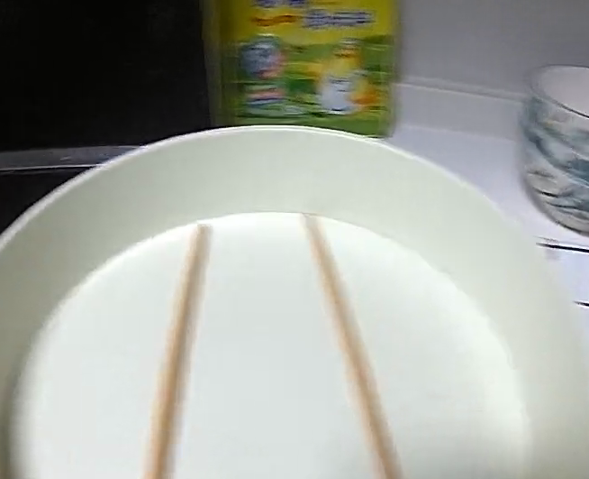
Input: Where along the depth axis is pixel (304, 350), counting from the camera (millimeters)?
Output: 272 mm.
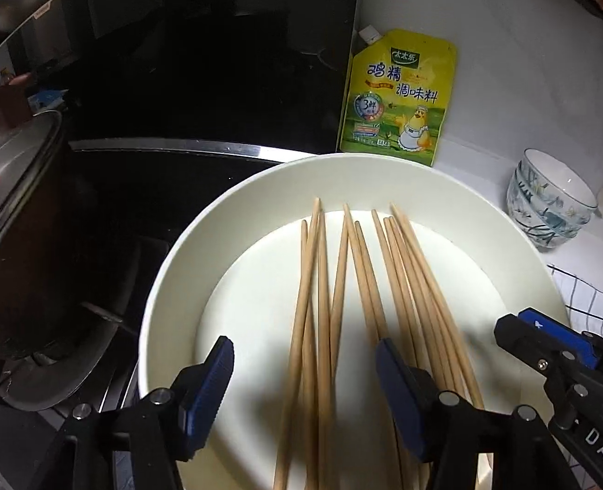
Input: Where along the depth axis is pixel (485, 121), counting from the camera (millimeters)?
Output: 299 mm.
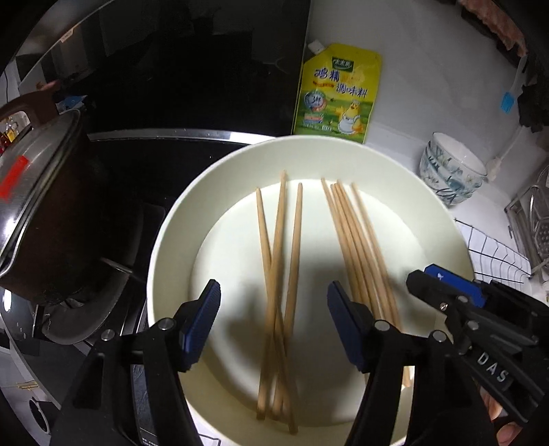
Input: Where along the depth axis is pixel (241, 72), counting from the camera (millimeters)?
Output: 221 mm.
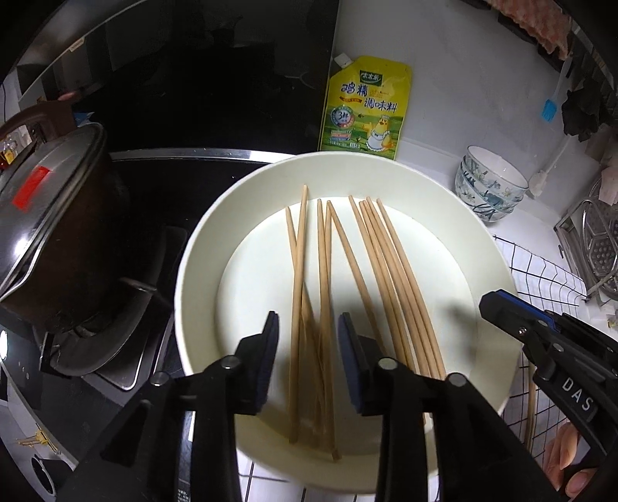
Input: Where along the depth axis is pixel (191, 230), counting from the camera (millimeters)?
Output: 252 mm.
